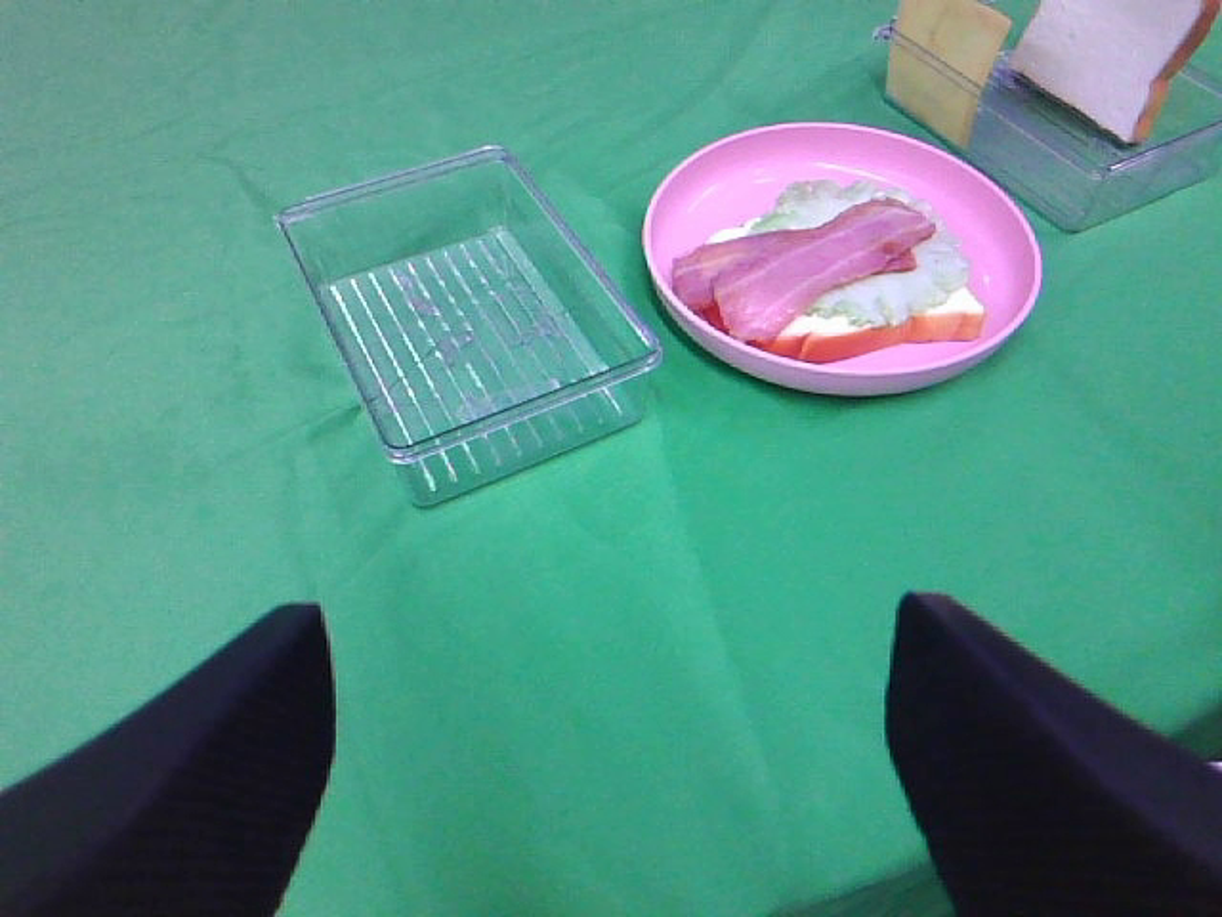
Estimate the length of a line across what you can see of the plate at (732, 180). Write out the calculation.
Real size: about 20.9 cm
Edge pixels: (646, 258), (1041, 258)
Size in pixels = 1041 - 646 = 395 px
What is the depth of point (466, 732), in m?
0.37
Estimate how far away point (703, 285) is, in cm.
50.0
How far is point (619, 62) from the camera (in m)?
0.69
